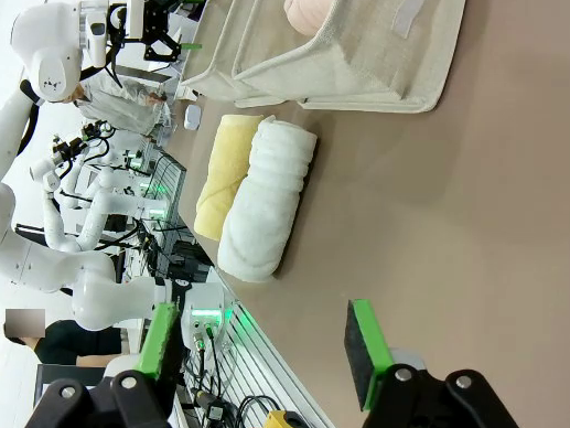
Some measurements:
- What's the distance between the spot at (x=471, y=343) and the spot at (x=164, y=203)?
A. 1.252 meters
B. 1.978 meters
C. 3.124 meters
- B
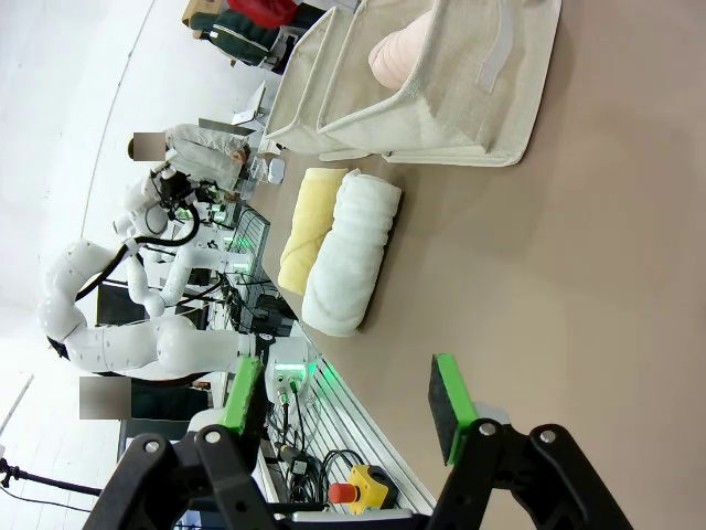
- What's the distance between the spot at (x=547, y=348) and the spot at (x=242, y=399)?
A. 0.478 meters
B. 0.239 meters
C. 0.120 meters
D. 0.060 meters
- B
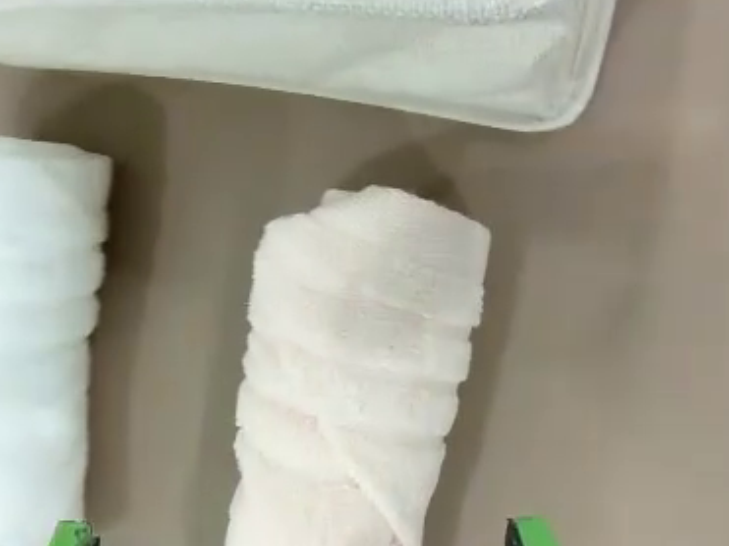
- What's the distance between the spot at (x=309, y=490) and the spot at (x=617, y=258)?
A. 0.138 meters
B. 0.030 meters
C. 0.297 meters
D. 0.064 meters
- A
